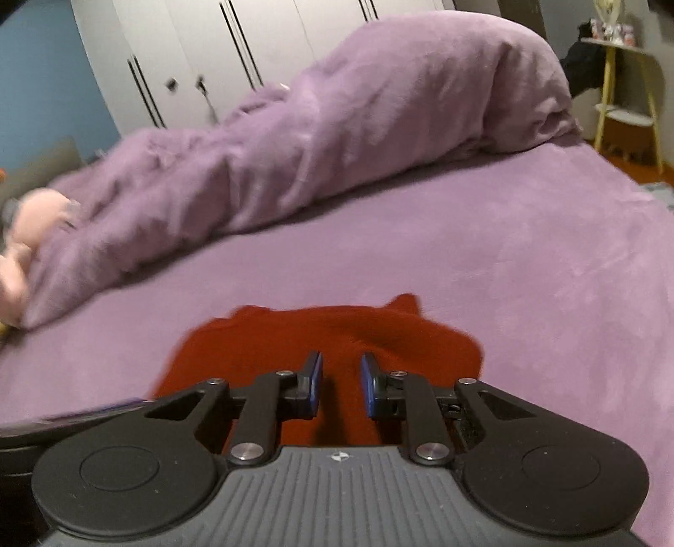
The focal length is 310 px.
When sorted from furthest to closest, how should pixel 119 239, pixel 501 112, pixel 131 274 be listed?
pixel 131 274 → pixel 119 239 → pixel 501 112

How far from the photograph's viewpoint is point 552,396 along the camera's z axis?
0.488 ft

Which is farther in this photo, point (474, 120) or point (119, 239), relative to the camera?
point (119, 239)

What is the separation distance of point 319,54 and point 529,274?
1.93 m

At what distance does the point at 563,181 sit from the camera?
0.971 feet

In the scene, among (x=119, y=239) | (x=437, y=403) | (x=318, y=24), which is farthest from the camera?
(x=318, y=24)

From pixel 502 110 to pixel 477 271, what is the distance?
276 mm

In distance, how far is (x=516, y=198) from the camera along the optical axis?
29.8cm

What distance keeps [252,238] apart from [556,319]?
381mm

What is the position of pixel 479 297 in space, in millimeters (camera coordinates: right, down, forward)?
(107, 9, 223)

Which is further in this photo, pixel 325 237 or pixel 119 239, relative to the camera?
pixel 119 239

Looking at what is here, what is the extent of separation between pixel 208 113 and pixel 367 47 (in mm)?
1900

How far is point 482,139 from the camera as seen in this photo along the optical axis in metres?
0.39

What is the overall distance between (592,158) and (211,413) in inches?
21.01

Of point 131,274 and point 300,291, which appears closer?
point 300,291

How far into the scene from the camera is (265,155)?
0.39 m

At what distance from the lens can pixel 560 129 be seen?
1.153 feet

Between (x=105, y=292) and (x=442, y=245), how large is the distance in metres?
0.60

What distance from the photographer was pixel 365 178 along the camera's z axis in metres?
0.41

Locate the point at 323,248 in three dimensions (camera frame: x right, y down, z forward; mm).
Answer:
(-18, -41, 348)

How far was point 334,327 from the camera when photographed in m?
0.17

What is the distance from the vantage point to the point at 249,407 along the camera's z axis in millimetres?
76

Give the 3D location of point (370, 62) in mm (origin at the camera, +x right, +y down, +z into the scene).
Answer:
(41, -302, 346)
